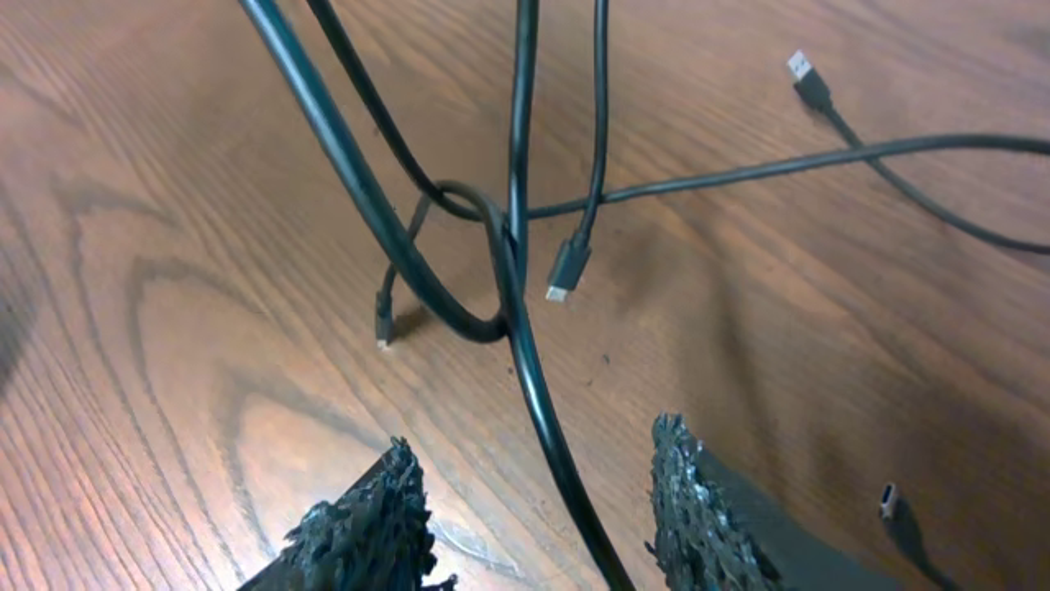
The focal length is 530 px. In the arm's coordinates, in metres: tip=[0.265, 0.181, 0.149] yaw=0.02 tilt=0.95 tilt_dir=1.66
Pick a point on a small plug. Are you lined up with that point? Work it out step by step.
Small plug: pixel (575, 253)
Where the gripper would land if it went straight down: (555, 552)
Offset right in the picture ≈ 0.015 m
Offset up in the picture ≈ 0.145 m
Picture right, in the arm's axes = (cos(yaw), sin(yaw)) = (cos(0.02), sin(0.02)) = (1.000, 0.020)
Picture up, in the arm's axes = (-sin(yaw), cos(yaw)) = (-0.020, 1.000)
Move = offset right × picture right + offset up × picture up = 0.015 × (1.000, 0.020) + 0.145 × (-0.020, 1.000) = (0.012, 0.145) m
Target = tip + move = (0.265, 0.181) + (0.012, 0.145) = (0.277, 0.326) m
Distance to move = √(0.012² + 0.145²) = 0.145 m
Lined up (within 0.02 m)? 0.145 ≥ 0.02, so no
